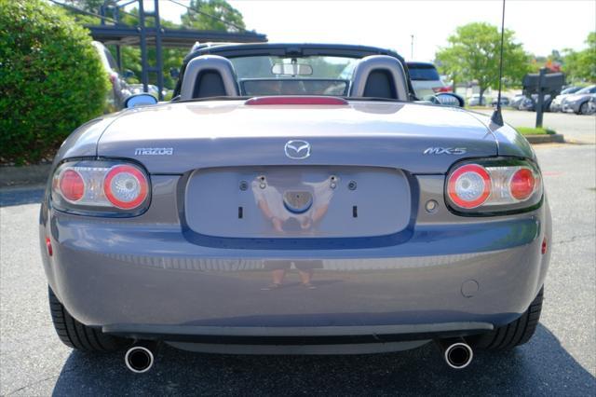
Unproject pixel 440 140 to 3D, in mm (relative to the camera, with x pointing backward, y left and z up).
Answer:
(-1935, -488, 200)

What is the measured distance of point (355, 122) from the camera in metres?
2.07

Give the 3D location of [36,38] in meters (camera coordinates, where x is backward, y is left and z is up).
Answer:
(-7.50, 3.48, 2.13)

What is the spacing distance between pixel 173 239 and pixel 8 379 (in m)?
1.21

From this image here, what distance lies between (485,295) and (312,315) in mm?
591

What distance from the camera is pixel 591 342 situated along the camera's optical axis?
2.79 meters

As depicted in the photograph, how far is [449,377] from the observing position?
2.45 meters

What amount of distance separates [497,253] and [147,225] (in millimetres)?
1170

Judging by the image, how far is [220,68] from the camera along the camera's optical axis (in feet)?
10.4

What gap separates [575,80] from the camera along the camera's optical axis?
2842 inches

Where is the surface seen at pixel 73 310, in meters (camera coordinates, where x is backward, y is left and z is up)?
(-1.98, 0.79, -0.39)

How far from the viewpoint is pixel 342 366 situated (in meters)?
2.54

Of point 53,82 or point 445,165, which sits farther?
point 53,82

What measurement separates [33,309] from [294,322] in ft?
6.63

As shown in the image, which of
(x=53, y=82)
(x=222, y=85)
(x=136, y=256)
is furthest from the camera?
(x=53, y=82)

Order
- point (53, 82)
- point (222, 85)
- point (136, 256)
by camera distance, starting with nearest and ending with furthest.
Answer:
point (136, 256)
point (222, 85)
point (53, 82)

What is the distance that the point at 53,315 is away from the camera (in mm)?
2385

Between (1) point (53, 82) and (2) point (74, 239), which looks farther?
(1) point (53, 82)

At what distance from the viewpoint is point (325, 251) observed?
182 centimetres

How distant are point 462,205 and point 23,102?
6.88 meters

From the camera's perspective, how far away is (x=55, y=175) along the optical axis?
80.6 inches

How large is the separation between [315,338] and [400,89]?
5.93ft
